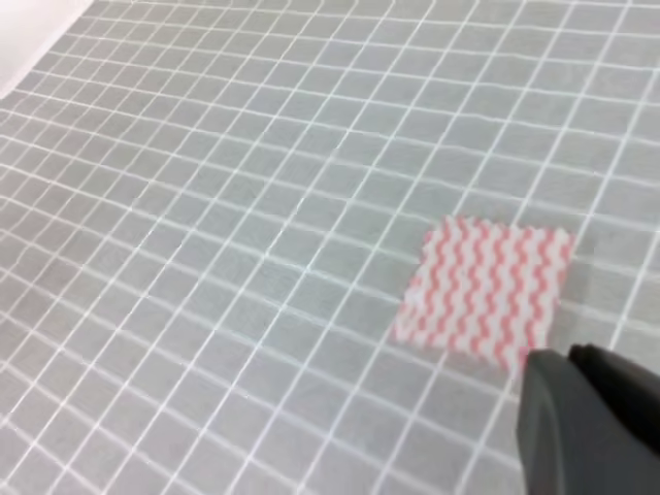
What distance separates point [320, 235] from the camera?

551 mm

So how far away from us is point [164, 364] in this picture?

530 mm

Tell me which of point [580, 132] and point [153, 263] is more distant from the lens.

point [153, 263]

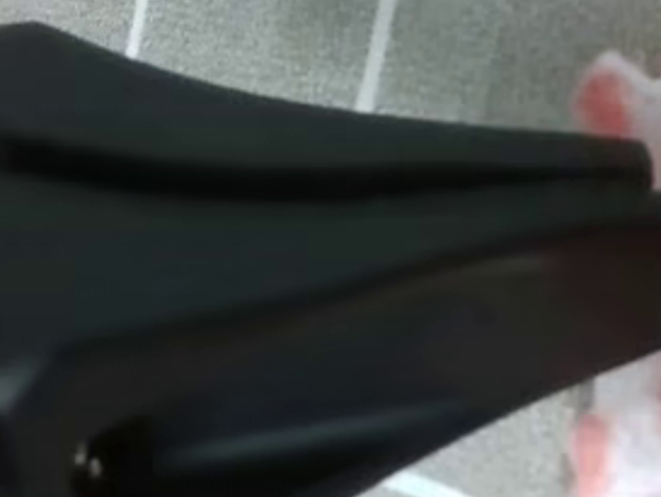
What distance separates point [497, 15] from the camera?

186 mm

So how far away from us is point [601, 255] in this picture?

131 mm

Tell me which of point [345, 73] and point [628, 231] is more distant from the lens.

point [345, 73]

